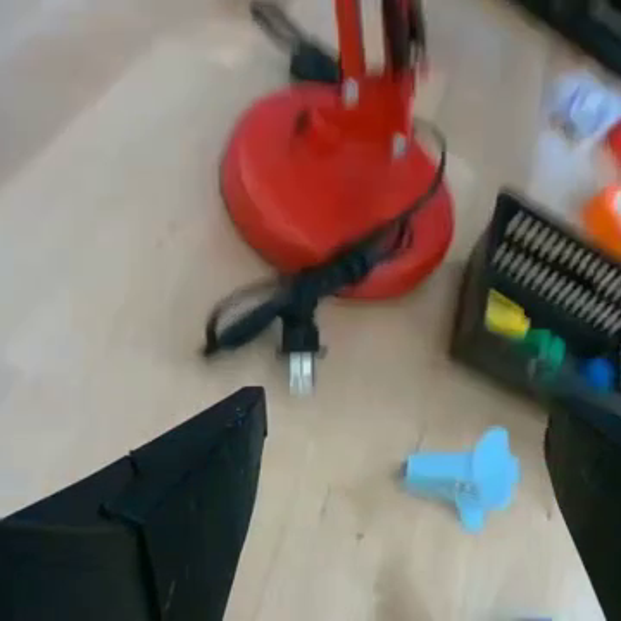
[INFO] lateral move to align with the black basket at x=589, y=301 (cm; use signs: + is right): +15.5
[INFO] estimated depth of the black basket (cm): 38.7
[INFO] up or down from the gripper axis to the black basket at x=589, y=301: down
